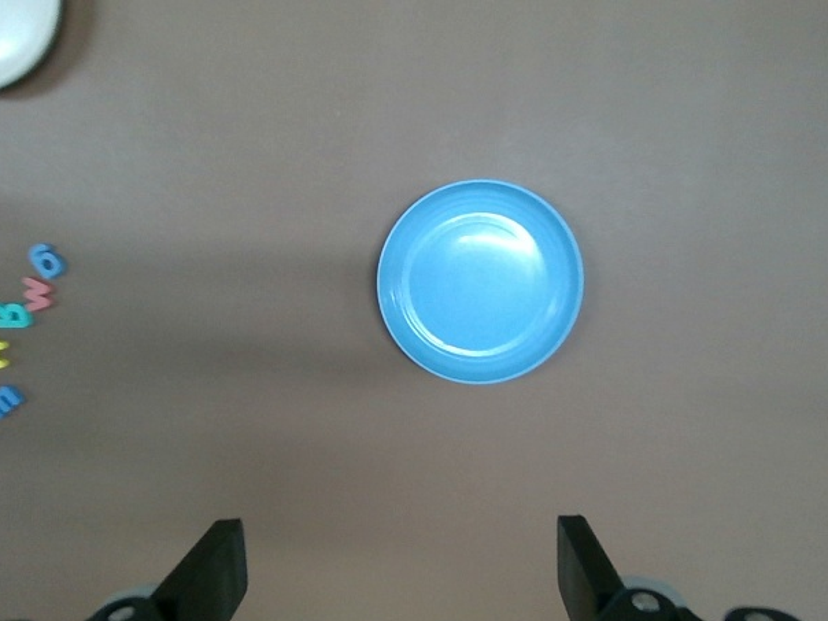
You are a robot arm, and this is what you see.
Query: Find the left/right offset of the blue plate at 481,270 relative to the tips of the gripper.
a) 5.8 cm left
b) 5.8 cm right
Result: b
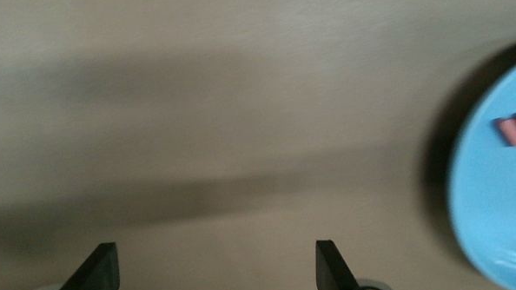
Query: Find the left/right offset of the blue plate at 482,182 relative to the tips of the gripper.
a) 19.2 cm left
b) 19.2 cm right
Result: b
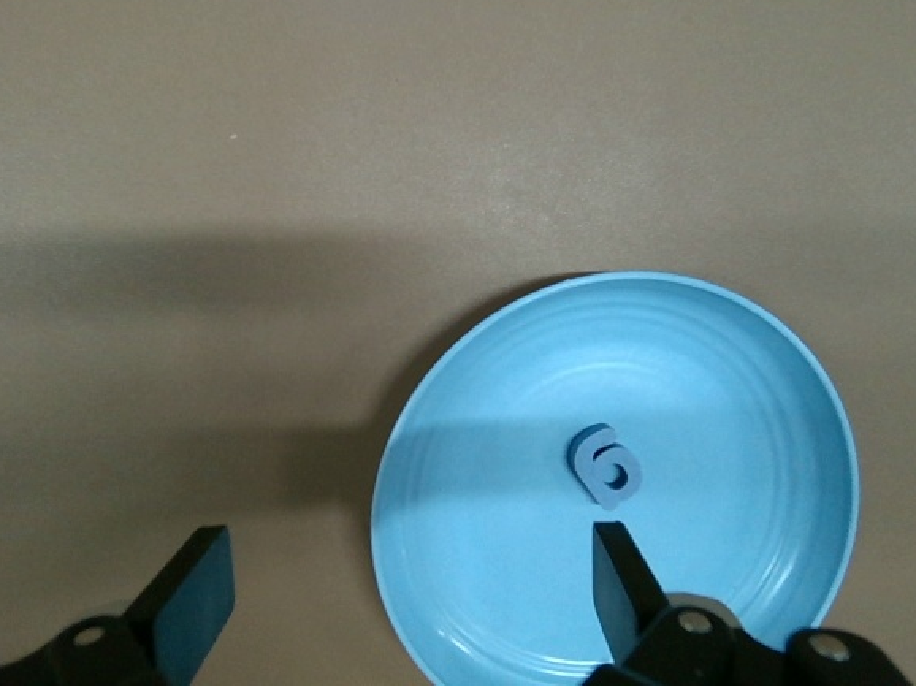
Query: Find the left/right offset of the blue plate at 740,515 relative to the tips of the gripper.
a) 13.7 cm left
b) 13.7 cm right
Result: b
